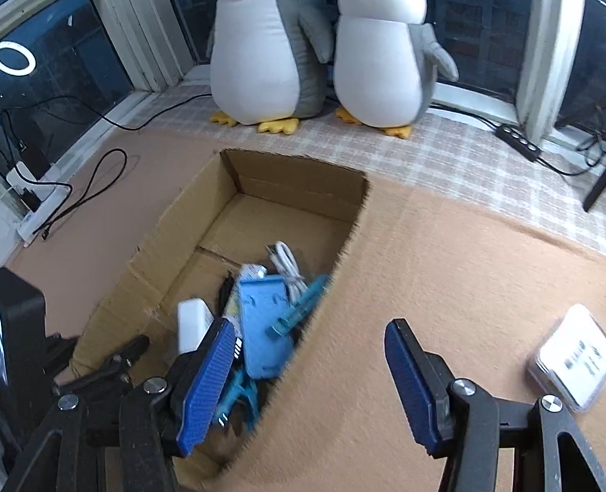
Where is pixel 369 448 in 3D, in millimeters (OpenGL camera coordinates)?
(47, -146, -189)

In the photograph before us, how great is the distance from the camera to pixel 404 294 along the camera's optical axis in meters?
0.251

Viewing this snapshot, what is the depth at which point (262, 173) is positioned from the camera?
31.0cm

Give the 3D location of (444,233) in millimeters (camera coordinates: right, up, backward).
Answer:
(132, 12, -275)

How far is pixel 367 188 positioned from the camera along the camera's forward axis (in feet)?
0.808

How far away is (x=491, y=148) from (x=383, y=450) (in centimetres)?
35.5

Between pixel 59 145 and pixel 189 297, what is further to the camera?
pixel 59 145

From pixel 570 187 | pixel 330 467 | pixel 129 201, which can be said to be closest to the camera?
pixel 330 467

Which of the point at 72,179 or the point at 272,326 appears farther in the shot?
the point at 72,179

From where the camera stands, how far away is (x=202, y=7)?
1.520 feet

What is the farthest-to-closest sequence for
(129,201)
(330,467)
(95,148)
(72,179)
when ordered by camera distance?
(95,148) → (72,179) → (129,201) → (330,467)

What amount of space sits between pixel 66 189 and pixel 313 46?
0.484 metres

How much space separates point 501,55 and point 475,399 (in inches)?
17.12

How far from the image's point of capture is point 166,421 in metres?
0.065

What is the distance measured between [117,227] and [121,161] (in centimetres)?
16.4

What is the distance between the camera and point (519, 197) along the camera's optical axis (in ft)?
0.924

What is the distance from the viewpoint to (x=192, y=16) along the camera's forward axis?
492mm

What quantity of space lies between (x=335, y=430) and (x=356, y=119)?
34.7 centimetres

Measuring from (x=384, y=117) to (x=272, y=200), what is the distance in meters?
0.168

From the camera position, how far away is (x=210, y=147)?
1.381ft

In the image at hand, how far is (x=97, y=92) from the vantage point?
0.520 m

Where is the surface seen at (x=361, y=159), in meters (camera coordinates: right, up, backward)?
(0.068, 0.100, -0.353)
